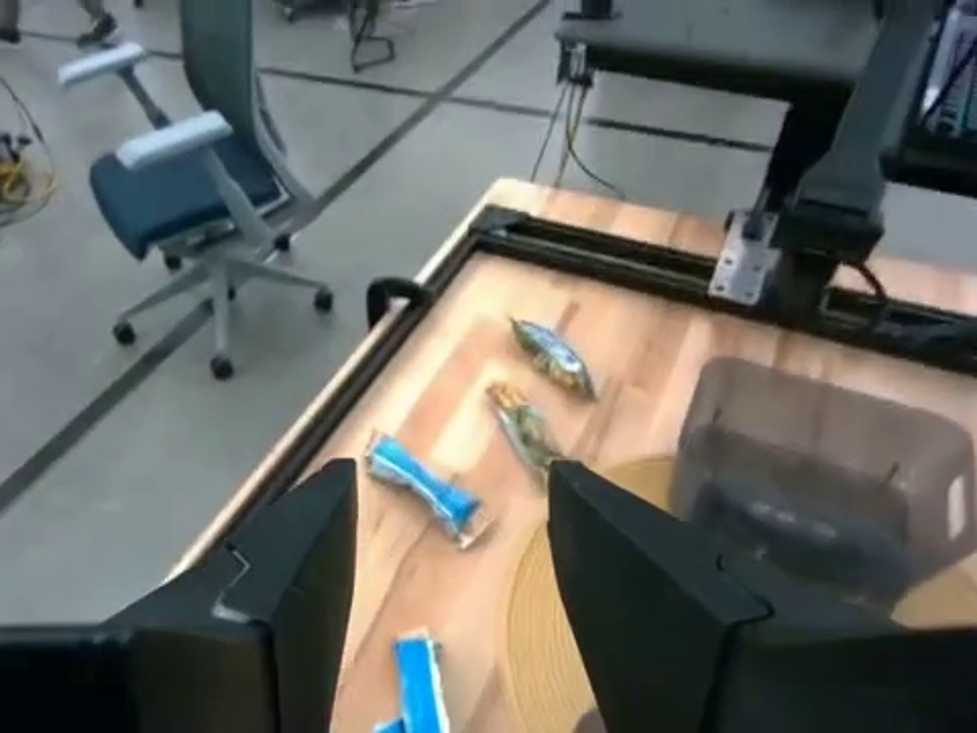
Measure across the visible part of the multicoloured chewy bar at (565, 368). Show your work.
Real size ≈ 12.0 cm
Edges: (514, 318), (594, 397)
Apparent size = √((594 - 514)² + (397 - 318)²) = 112 px
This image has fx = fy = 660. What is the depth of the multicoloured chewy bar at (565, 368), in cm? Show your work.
Depth = focal length · real size / apparent size = 660 · 12.0 / 112 = 70.7 cm
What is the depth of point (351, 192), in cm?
257.5
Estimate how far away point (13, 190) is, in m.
2.818
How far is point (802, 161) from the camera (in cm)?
88.1
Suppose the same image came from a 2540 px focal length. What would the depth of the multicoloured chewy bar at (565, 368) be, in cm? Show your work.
Depth = focal length · real size / apparent size = 2540 · 12.0 / 112 = 272.1 cm
